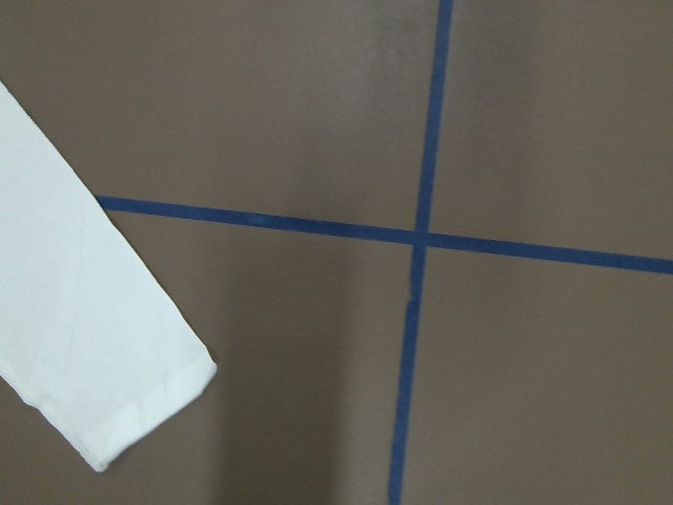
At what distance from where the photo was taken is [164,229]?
1.205 feet

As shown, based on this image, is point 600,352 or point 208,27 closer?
point 600,352

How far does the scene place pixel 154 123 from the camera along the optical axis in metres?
0.373

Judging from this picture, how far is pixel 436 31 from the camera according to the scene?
14.16 inches

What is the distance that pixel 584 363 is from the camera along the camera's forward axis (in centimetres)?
33.8

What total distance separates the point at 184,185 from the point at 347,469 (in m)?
0.240

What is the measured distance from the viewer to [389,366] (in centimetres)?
34.8

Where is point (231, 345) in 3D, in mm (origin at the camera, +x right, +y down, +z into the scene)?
(-78, 70, 358)

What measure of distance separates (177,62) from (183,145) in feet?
0.214

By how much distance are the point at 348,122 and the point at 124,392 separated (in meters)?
0.261

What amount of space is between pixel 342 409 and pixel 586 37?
1.054 ft

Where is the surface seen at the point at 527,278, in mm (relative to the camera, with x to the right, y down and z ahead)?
(134, 19, 344)

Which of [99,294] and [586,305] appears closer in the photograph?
[586,305]

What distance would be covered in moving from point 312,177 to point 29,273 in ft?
0.755

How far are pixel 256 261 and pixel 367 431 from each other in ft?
0.482

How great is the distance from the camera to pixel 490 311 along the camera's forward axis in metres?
0.345

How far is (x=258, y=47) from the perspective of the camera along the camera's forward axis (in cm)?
37.0

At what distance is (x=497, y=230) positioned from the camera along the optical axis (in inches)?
13.69

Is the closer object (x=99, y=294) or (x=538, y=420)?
(x=538, y=420)

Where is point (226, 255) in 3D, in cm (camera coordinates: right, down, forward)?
(-8.3, 0.3, 36.3)

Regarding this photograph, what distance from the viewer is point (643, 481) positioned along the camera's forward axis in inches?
13.01
